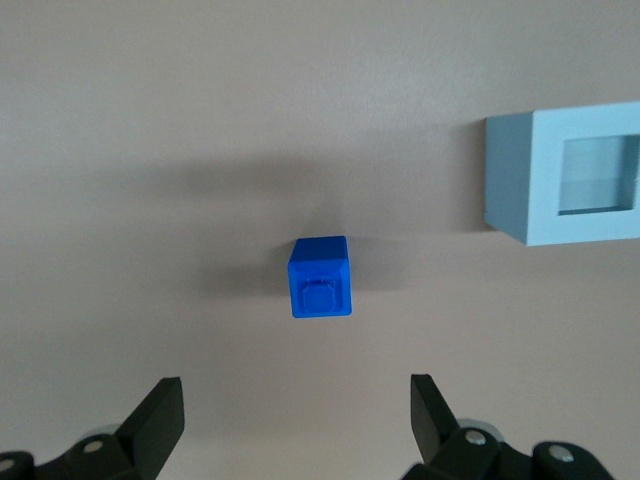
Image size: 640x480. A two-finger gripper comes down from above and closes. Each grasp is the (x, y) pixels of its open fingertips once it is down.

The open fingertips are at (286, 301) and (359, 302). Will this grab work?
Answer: Yes

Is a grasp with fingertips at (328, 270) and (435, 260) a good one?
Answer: No

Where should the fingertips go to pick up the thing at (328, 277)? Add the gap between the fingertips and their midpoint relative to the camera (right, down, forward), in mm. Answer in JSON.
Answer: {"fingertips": [[278, 279], [362, 276]], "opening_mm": 67, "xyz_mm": [-3, 30, 310]}

